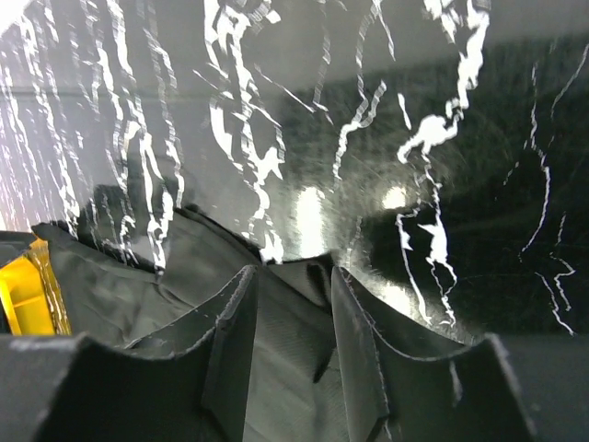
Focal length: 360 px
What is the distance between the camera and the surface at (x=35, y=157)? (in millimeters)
Around 471 millimeters.
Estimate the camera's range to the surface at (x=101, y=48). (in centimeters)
It's about 26.6 centimeters away.
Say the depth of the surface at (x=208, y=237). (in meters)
Roughly 0.224 meters from the viewpoint.
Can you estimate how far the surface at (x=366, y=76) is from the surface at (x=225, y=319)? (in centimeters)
They're about 9.8 centimeters apart.
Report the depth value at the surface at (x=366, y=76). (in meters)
Maybe 0.132 meters.
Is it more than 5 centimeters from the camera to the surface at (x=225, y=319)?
Yes
